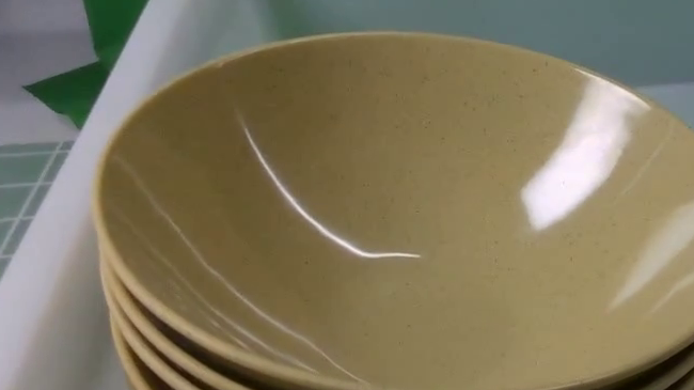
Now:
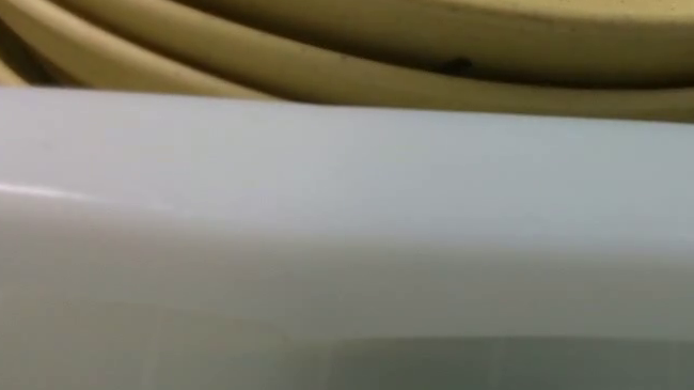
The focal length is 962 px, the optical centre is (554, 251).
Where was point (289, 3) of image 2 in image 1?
out of view
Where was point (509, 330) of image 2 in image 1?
out of view
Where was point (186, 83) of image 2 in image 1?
out of view
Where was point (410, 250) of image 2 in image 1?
out of view
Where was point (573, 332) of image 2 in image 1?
out of view
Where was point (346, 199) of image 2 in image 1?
out of view
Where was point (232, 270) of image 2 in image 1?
out of view
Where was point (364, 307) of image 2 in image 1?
out of view
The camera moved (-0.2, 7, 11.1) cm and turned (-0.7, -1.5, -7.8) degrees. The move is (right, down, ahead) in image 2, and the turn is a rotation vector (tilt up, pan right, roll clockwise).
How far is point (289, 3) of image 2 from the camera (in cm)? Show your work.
Same point in image 1: out of view, so can't triangulate
Estimated depth ≈ 14.5 cm
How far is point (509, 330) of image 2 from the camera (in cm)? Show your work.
Same point in image 1: out of view, so can't triangulate
Estimated depth ≈ 12.6 cm
